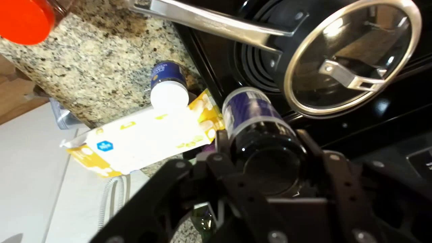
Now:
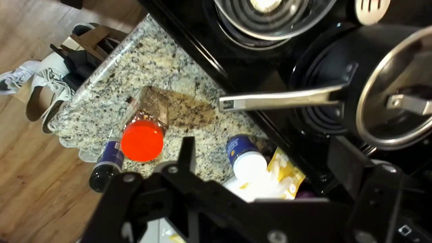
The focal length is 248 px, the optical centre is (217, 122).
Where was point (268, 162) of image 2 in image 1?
[191, 99]
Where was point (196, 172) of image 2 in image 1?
[111, 88]
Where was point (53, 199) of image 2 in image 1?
out of view
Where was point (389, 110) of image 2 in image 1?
[320, 75]
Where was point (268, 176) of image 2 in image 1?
[188, 112]
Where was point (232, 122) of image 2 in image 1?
[164, 44]
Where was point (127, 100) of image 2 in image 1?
out of view
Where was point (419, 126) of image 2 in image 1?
[340, 102]
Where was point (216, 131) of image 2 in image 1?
[143, 48]
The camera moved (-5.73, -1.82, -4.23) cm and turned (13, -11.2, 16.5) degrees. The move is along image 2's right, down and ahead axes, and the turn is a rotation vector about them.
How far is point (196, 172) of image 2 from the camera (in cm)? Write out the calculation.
Match in image 1: (111, 88)
Lens distortion: small
Corrected for the turn = (111, 88) rotated by (-13, 11.2, -16.5) degrees = (167, 167)
Parallax in x = 167 - 196 = -29 px
Pixels from centre = 167 - 217 = -50 px
Depth = (focal length * move right - pixels from centre * move ahead) / parallax = (248 * (-5.73) - (-50) * (-4.23)) / (-29) = (-1421.04 - 211.5) / (-29) = -1632.54 / (-29) = 56.3 cm
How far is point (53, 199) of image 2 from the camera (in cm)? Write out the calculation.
Match in image 1: out of view, so can't triangulate
Depth: about 153.6 cm
